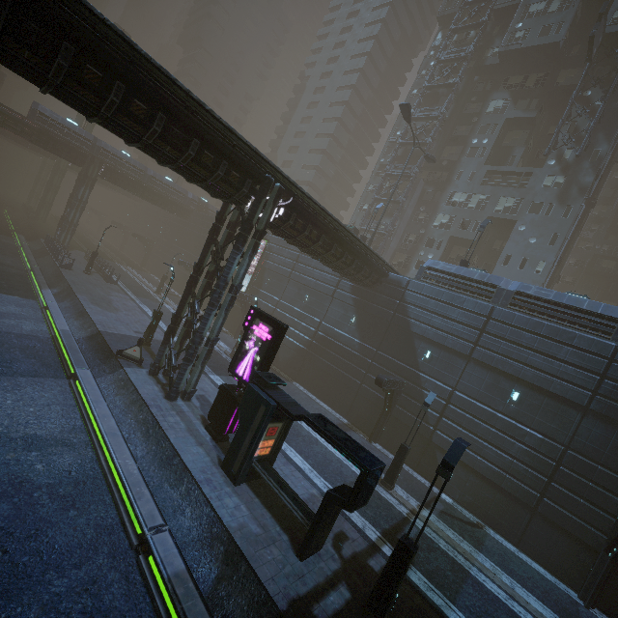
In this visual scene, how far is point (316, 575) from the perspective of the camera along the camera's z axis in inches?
370

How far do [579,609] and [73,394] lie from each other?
2466 centimetres

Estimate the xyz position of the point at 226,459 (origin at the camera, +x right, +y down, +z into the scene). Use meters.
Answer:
(-3.25, 5.91, 12.16)

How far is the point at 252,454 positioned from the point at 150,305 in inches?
966

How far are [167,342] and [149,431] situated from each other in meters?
5.18

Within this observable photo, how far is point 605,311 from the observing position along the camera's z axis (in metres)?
16.9

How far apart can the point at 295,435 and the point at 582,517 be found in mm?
14742

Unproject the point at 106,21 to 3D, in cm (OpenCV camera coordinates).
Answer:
(-538, -764, 822)

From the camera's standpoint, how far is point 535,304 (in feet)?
62.2

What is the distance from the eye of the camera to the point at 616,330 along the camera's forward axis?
1633 cm

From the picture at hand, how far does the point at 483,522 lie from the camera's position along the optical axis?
17.5 meters

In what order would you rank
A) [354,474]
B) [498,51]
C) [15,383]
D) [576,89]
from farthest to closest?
[498,51], [576,89], [354,474], [15,383]

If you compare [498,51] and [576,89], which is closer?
[576,89]

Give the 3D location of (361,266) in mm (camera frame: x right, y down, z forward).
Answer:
(3744, -3057, 21984)

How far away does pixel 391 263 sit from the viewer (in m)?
40.8

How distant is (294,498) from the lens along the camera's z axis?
11078mm

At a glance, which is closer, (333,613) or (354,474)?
(333,613)

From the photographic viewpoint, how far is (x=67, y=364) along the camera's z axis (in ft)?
52.9

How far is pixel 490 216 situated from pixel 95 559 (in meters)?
41.0

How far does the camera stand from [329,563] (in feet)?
33.1

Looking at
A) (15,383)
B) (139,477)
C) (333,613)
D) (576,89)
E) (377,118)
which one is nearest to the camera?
(333,613)

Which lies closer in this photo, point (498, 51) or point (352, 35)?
point (498, 51)

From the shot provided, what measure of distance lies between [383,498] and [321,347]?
1335 centimetres
